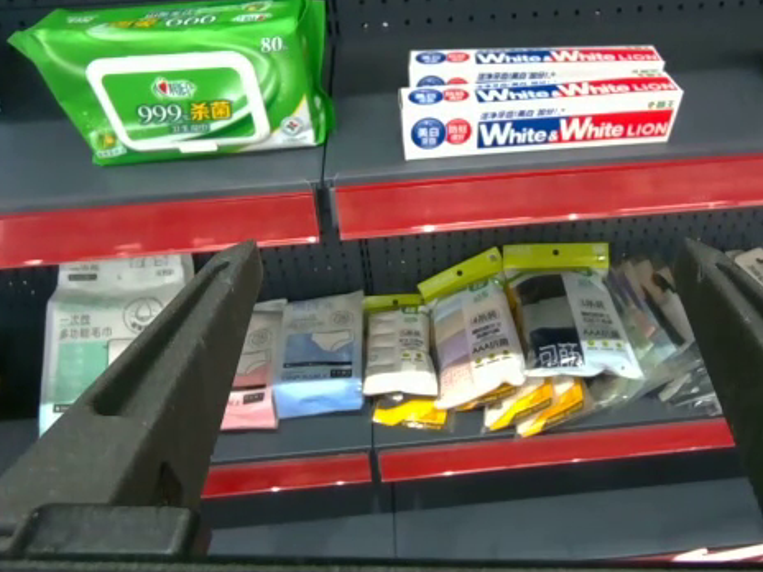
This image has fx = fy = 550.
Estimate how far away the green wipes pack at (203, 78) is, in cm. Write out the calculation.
Physical size: about 19.0 cm
Endpoints: (52, 90), (319, 70)
Size in pixels = sqrt((319 - 52)^2 + (90 - 70)^2) = 268 px
Distance = focal length * physical size / size in pixels = 550 * 19.0 / 268 = 39.0 cm
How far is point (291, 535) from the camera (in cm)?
99.4
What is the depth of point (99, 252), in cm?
41.1
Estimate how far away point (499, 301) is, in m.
0.767
